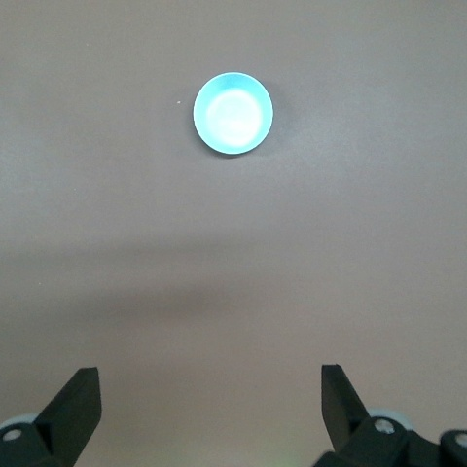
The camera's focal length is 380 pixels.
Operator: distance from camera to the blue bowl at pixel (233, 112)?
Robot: about 23.8 inches
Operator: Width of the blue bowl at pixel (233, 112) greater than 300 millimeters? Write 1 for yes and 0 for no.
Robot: 0
